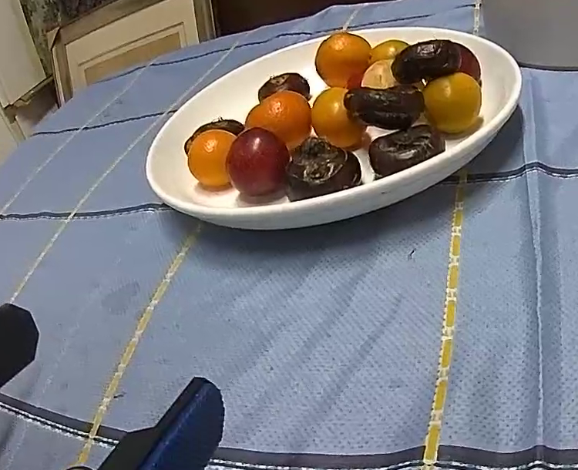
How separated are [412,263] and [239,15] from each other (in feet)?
3.810

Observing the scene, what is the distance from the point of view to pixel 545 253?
0.191 meters

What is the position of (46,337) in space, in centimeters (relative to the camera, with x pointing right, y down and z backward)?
(-15.8, 6.1, -26.9)

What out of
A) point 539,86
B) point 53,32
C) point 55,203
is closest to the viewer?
point 539,86

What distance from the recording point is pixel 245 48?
58.1 centimetres

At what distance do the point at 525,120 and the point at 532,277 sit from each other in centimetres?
13.7

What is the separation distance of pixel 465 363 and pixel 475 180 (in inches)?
4.68

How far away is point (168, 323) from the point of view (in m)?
0.240

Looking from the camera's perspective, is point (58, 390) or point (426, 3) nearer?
point (58, 390)

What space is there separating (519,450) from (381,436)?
0.163 feet

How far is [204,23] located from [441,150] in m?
1.128

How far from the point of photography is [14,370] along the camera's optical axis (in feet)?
0.391

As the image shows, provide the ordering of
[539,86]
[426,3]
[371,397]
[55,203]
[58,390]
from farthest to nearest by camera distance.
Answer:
1. [426,3]
2. [55,203]
3. [539,86]
4. [58,390]
5. [371,397]

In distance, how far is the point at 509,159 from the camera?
9.89 inches

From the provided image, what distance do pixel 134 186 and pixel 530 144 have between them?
0.979ft

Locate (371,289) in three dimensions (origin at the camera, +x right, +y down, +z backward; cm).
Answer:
(3.7, 2.5, -21.2)

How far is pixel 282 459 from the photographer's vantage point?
0.164 meters

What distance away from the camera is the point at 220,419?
117mm

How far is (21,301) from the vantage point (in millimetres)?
314

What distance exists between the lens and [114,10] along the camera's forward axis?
1260 millimetres

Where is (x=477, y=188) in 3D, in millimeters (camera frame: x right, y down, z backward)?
(101, -26, -241)

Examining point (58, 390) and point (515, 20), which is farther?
point (515, 20)

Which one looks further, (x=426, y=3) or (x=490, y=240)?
(x=426, y=3)
